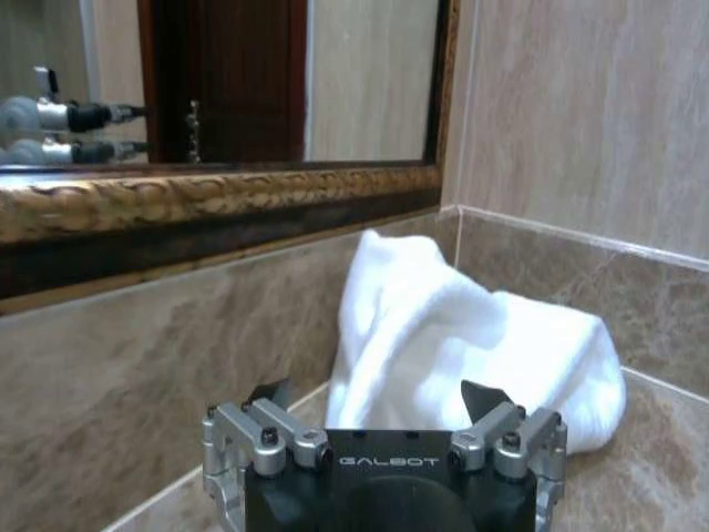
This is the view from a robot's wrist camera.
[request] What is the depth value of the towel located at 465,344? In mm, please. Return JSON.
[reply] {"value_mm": 294}
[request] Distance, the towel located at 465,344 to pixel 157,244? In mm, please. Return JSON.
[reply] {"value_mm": 230}
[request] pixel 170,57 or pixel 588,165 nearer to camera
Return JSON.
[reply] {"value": "pixel 588,165"}
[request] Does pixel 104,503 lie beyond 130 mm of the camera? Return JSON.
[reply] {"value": true}
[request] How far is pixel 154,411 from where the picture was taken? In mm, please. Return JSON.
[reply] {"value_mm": 250}
